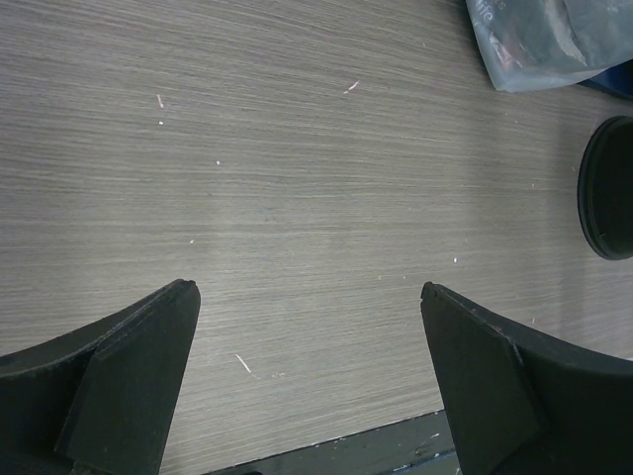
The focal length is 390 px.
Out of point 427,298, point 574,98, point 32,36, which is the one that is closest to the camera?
point 427,298

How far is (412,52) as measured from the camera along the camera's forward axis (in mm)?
428

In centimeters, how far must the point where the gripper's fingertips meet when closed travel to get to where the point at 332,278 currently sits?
25.5

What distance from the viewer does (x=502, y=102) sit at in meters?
0.50

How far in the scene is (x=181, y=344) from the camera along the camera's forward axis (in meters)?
0.13

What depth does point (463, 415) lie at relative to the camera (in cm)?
10.8

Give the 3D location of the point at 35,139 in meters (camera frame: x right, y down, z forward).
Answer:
(-0.208, -0.074, 0.282)

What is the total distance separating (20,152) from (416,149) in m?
0.37

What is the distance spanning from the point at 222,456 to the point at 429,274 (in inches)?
11.56

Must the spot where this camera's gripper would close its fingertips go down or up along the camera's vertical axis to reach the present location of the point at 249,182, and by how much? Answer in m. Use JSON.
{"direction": "up", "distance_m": 0.070}

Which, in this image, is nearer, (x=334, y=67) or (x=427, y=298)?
(x=427, y=298)

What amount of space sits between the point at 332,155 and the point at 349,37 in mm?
122

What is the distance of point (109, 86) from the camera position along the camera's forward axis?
0.30m

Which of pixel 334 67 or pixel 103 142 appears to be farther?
pixel 334 67

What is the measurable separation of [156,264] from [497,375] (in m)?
0.30

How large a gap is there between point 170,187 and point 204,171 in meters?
0.03

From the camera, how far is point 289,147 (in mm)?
371

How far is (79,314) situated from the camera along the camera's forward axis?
0.30 m

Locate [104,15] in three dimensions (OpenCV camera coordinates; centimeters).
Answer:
(-16.4, -17.3, 29.6)

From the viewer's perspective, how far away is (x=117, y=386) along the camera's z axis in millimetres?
88

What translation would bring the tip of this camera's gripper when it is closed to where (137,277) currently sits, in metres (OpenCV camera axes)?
(-0.145, 0.013, 0.171)

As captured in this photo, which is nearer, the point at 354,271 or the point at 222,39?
the point at 222,39

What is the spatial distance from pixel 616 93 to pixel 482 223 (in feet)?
1.14

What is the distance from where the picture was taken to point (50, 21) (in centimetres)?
28.2

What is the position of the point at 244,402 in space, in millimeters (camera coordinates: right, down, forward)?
(-69, 155, 369)

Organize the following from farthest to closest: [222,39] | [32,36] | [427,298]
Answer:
[222,39] > [32,36] > [427,298]

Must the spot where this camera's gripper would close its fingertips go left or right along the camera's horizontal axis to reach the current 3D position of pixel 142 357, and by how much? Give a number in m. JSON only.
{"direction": "left", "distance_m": 0.042}
